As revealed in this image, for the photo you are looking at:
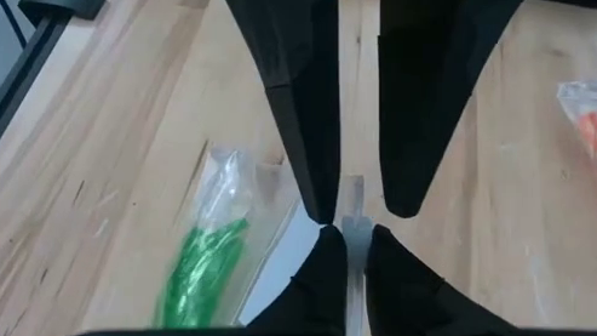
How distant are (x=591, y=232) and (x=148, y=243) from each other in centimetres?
28.1

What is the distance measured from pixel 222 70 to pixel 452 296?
262 millimetres

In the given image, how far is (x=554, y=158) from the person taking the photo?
0.268 m

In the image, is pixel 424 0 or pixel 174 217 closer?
pixel 424 0

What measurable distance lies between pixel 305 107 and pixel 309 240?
16.1 cm

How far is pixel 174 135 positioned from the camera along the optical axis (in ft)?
0.892

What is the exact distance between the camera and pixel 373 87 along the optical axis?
29.4 centimetres

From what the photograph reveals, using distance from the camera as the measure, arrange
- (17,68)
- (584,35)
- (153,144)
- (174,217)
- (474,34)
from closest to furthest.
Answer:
(474,34), (174,217), (153,144), (17,68), (584,35)

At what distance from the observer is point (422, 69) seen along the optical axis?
9.9 centimetres

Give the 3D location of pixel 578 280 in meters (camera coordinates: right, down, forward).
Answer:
(0.173, 0.070, 0.230)

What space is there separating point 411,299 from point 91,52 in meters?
0.312

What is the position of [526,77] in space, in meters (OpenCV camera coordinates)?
(0.180, -0.072, 0.301)

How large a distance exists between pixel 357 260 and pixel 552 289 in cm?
19.8

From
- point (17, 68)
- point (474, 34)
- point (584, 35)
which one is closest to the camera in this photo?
point (474, 34)

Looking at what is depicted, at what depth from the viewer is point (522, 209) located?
0.251 metres

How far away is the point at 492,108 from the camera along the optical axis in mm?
287

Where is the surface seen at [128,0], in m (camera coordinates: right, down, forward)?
(-0.136, -0.134, 0.328)

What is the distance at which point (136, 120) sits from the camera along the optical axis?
27.6 centimetres

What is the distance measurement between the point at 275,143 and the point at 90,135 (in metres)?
0.123

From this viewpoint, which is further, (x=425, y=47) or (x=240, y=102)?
(x=240, y=102)

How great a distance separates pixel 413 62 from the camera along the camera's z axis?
0.334 ft

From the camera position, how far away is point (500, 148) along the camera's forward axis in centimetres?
27.2

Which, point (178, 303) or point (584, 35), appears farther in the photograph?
point (584, 35)
